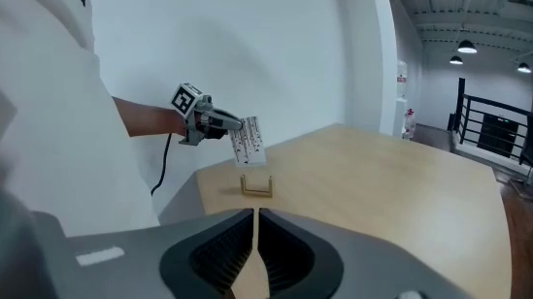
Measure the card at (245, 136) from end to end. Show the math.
Physical size ≈ 13.3 cm
Endpoints: (242, 118), (252, 165)
Apparent size = sqrt((252 - 242)^2 + (165 - 118)^2) = 48 px
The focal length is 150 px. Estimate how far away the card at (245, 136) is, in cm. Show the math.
Distance = focal length * physical size / apparent size = 150 * 13.3 / 48 = 41.6 cm
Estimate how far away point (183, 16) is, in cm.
44.5
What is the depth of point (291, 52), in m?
0.710
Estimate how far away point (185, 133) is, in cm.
38.4
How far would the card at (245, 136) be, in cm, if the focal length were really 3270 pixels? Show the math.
Distance = focal length * physical size / apparent size = 3270 * 13.3 / 48 = 906.1 cm
